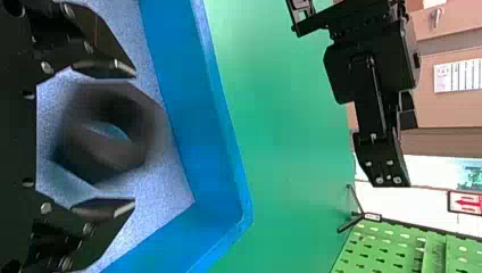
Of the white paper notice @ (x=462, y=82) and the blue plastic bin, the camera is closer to the blue plastic bin.
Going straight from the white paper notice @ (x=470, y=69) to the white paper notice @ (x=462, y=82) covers 0.09 m.
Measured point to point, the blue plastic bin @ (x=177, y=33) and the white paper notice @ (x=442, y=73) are 2.26 m apart.
